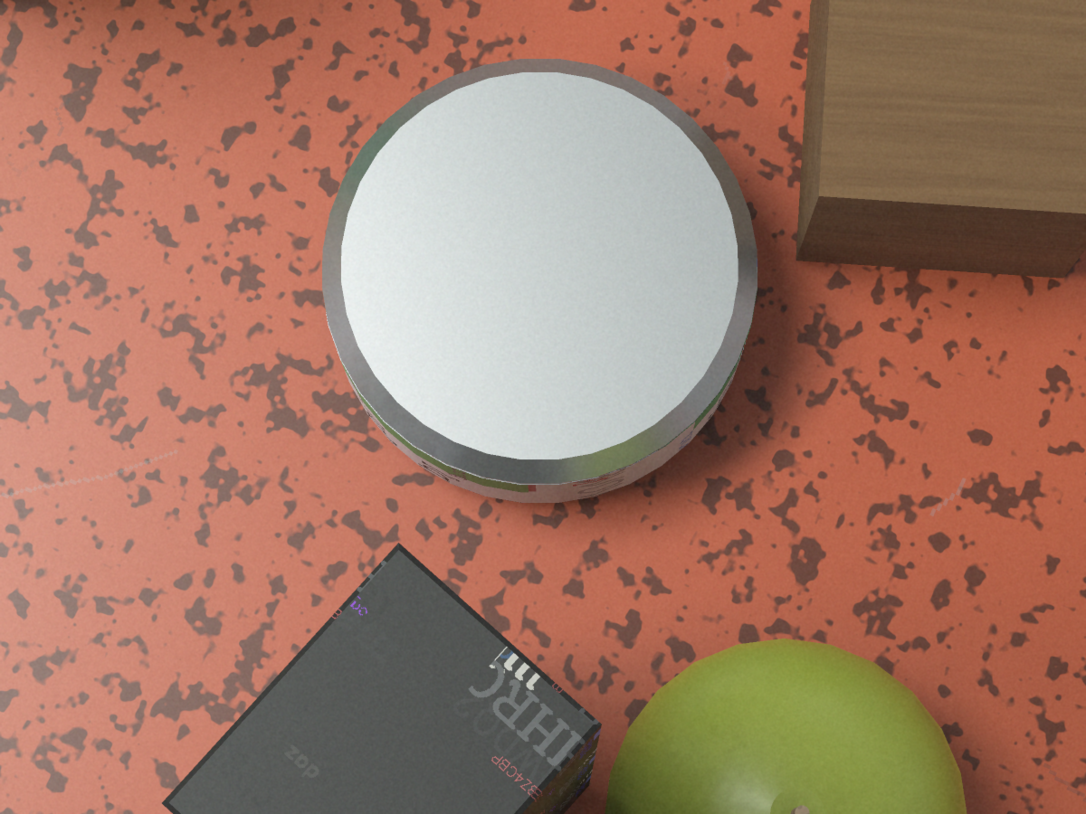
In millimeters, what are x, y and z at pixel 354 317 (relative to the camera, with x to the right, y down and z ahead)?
(-36, -17, 568)

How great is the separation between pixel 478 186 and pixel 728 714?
11.6cm

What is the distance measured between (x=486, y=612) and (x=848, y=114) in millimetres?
125

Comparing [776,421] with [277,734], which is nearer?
[277,734]

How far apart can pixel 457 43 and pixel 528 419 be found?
0.09m

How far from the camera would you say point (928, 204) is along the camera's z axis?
21.72 inches

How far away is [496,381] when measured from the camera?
56.5 cm

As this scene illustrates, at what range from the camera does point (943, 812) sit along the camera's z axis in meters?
0.54

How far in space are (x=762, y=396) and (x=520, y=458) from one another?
6.3 centimetres

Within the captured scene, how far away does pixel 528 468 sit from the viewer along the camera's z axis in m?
0.56

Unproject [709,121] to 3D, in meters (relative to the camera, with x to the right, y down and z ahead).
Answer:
(0.035, -0.059, 0.610)

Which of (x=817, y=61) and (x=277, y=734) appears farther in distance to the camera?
(x=817, y=61)

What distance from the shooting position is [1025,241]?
57.5cm

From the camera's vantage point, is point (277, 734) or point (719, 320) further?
point (719, 320)

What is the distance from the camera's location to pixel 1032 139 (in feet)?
1.81

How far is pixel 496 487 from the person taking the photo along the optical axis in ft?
1.89

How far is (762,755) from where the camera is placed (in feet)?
1.73

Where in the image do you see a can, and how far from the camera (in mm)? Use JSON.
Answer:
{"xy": [539, 279], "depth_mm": 569}
